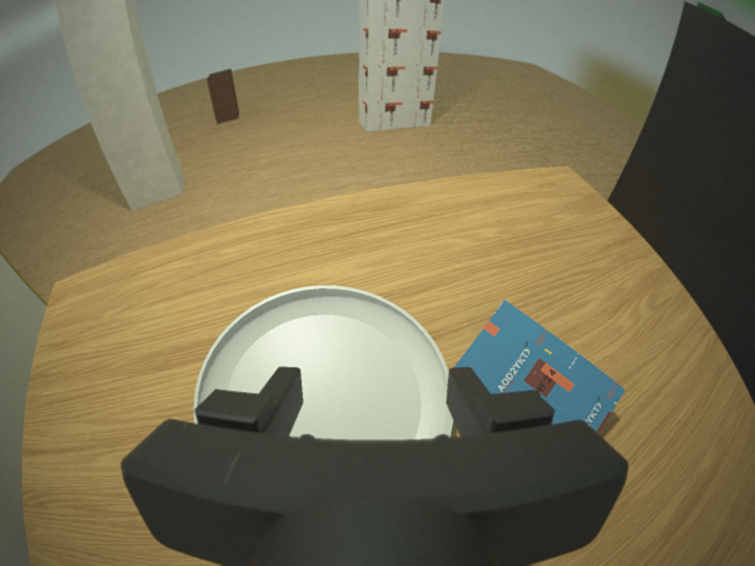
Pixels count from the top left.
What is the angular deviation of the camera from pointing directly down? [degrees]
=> 38
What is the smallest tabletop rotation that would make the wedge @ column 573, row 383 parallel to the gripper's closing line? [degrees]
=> 43
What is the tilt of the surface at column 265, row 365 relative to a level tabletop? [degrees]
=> 0
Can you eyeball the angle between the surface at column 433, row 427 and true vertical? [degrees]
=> 65
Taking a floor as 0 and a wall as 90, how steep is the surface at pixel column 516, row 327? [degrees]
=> 24
